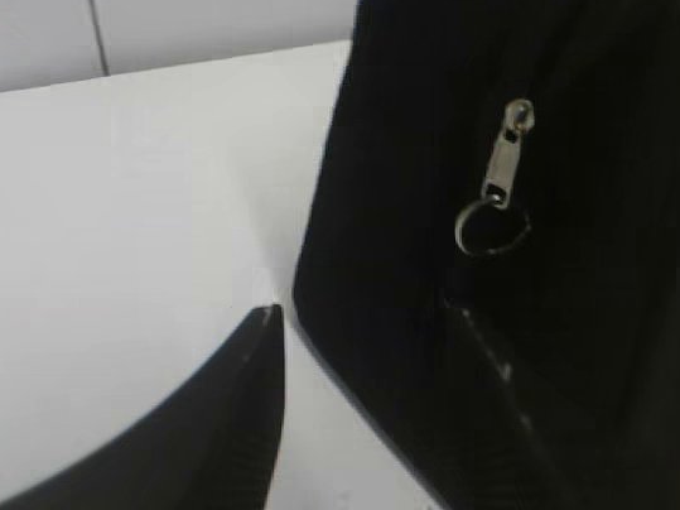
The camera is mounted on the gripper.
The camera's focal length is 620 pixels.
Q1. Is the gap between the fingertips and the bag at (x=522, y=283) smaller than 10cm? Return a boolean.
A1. True

